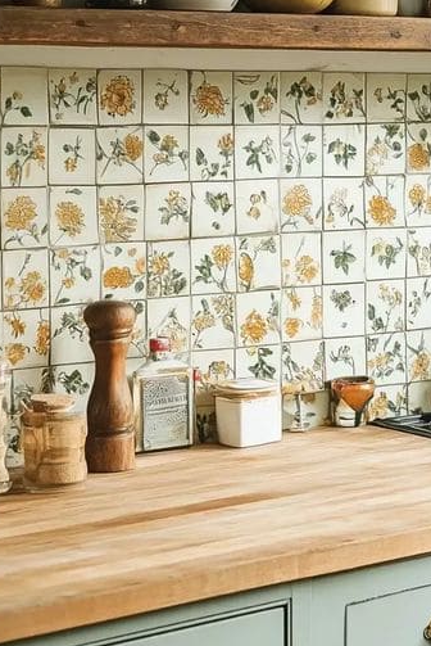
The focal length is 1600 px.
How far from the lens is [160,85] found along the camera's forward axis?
9.68ft

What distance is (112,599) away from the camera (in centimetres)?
214

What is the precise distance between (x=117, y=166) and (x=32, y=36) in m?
0.50

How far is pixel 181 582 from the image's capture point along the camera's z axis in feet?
7.24

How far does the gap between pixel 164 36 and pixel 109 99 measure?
13.4 inches

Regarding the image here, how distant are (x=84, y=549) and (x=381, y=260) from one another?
118 cm

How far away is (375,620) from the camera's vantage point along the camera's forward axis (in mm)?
2465

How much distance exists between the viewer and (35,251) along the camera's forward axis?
2.84 meters

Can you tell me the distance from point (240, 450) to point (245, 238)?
1.34 feet

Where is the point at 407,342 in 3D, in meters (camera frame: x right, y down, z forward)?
(0.40, 0.04, 3.35)

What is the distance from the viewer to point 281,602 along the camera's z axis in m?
2.36

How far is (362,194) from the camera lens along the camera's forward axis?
10.7 feet

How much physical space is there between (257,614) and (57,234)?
0.85m

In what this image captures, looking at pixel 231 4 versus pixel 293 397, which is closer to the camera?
pixel 231 4

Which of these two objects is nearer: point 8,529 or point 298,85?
point 8,529

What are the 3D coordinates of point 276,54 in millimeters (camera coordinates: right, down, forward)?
(115, -506, 2993)

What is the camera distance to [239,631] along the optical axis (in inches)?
90.9

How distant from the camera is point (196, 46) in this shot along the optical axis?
2612 mm

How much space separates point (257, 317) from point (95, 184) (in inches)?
17.9

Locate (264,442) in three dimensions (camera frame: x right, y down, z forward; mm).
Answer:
(94, 226, 3064)

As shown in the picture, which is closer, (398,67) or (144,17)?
(144,17)
